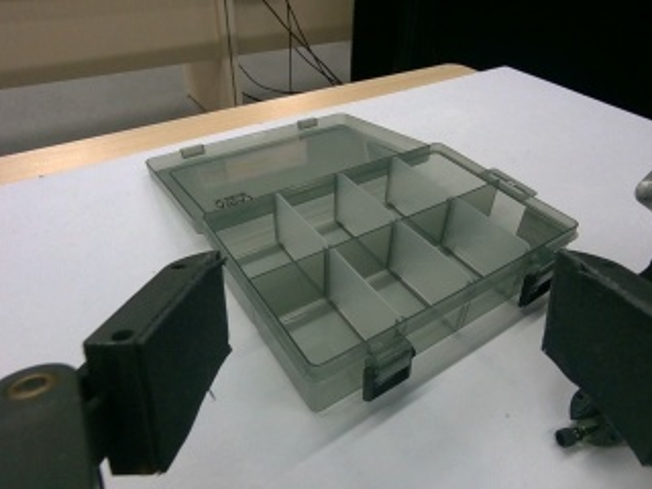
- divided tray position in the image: (379, 253)
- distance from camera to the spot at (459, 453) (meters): 0.200
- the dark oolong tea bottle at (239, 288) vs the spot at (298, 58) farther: no dark oolong tea bottle in this image
